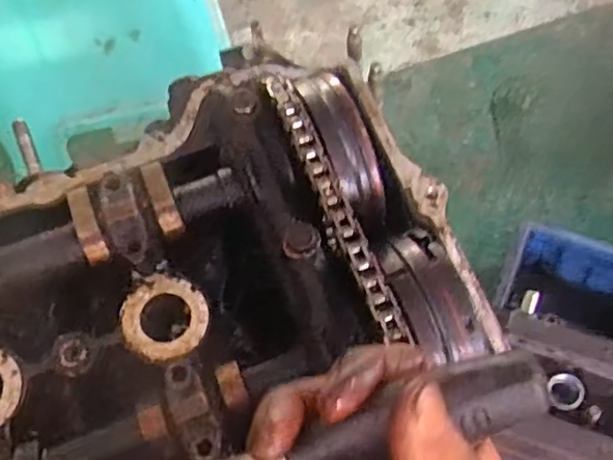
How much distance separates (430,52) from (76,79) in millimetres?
597

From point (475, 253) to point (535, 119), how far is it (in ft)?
0.778

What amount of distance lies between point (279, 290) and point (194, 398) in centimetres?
6.7

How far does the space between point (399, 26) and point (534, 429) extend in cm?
80.6

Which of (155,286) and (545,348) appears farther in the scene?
(545,348)

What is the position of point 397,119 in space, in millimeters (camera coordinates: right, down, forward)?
(157, -187, 1095)

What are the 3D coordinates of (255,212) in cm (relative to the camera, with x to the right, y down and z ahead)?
(-2.4, -0.8, 31.7)

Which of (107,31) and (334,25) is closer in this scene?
(107,31)

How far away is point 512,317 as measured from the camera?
0.674m

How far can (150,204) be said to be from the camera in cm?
30.6

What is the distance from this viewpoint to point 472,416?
0.187 m

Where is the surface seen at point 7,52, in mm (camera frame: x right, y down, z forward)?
(-365, -217, 825)

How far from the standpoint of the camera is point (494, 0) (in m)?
1.163

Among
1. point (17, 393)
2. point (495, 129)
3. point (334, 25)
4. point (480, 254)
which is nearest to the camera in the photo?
point (17, 393)

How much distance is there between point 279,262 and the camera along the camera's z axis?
0.312 m

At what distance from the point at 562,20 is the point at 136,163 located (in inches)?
38.70

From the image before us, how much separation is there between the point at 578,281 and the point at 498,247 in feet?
0.431

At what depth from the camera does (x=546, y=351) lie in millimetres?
643

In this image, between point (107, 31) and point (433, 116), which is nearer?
point (107, 31)

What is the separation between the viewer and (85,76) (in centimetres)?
85.3

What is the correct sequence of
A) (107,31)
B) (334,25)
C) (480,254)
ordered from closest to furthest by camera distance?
(107,31)
(480,254)
(334,25)

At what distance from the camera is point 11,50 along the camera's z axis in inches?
32.39

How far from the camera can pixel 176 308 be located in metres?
0.307
